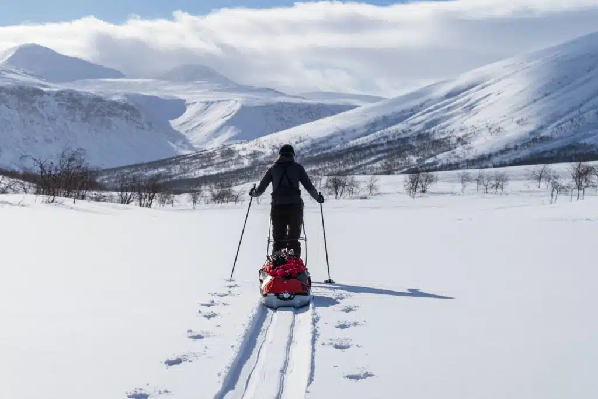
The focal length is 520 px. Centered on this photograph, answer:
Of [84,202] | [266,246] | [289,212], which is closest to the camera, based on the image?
[289,212]

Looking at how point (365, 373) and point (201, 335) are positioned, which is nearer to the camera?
point (365, 373)

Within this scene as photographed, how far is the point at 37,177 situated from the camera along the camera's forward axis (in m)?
63.4

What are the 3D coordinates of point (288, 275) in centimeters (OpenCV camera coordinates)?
(-16, 115, 793)

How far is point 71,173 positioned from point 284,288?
130ft

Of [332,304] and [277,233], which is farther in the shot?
[277,233]

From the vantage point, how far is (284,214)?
9.64 metres

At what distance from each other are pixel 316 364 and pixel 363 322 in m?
1.62

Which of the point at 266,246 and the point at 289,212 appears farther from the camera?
the point at 266,246

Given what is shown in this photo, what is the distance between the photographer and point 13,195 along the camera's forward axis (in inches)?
1063

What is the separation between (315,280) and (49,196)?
22.8 m

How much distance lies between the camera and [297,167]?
9602mm

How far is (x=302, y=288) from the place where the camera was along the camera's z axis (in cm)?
777

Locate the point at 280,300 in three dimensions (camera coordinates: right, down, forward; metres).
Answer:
(-0.27, 1.46, 7.57)

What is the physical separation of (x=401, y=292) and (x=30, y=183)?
69.8 m

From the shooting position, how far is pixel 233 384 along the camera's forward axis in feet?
15.5

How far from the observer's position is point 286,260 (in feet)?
28.2

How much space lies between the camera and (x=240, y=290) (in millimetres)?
8711

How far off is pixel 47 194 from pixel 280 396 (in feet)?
102

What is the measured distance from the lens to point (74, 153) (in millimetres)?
41469

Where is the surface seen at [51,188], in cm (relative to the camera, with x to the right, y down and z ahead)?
(-1789, -76, 3778)

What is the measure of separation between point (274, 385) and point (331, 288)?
15.0 ft

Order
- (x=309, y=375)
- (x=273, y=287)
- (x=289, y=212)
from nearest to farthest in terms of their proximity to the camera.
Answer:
(x=309, y=375), (x=273, y=287), (x=289, y=212)
